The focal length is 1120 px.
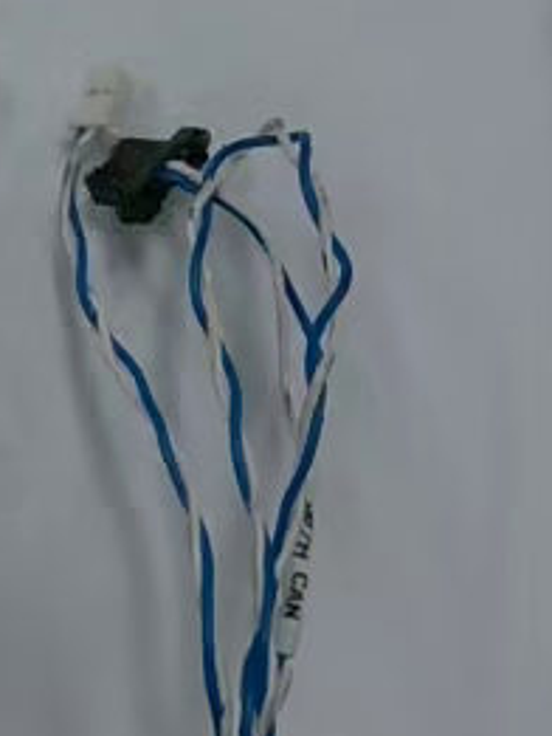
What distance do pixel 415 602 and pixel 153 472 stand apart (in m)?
0.04

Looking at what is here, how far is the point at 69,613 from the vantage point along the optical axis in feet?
0.44

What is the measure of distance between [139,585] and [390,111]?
6.4 cm

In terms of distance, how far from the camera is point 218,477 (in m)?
0.14

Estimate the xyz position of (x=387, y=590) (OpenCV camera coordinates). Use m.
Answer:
(0.014, 0.028, 0.137)

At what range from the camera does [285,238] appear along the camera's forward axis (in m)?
0.14

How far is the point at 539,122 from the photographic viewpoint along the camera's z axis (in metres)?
0.14

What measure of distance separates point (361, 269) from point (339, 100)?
2.0 cm

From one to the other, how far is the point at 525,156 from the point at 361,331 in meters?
0.03

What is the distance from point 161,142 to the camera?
0.13 meters

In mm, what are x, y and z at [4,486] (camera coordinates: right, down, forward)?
(-33, 14, 132)

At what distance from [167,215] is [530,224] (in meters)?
0.04

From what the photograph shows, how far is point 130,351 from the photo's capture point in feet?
0.44

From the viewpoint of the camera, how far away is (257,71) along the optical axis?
0.443 ft

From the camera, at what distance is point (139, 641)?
13.4cm

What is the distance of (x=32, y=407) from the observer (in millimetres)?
132

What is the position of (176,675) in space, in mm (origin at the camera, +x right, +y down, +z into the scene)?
(-12, 38, 134)

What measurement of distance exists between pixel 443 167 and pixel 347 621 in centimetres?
5.6
